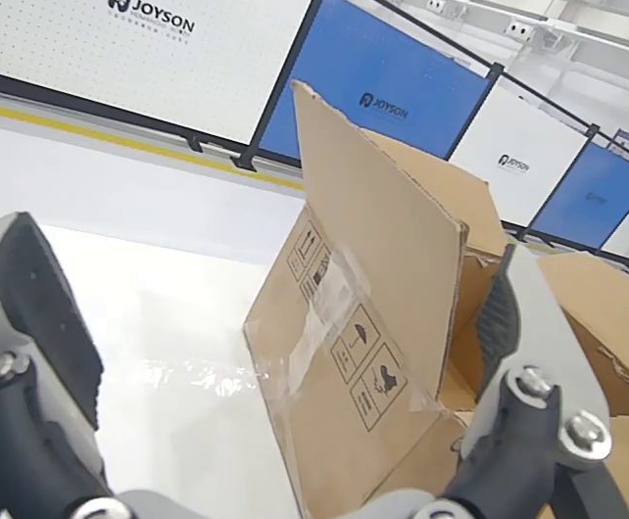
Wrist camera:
- point x=42, y=145 camera distance: 1.80 m
- point x=282, y=54 camera distance: 2.40 m
- point x=92, y=195 camera distance: 1.70 m
- point x=175, y=163 camera distance: 2.27 m
- point x=117, y=463 camera distance: 0.32 m
- point x=143, y=206 camera distance: 1.81 m
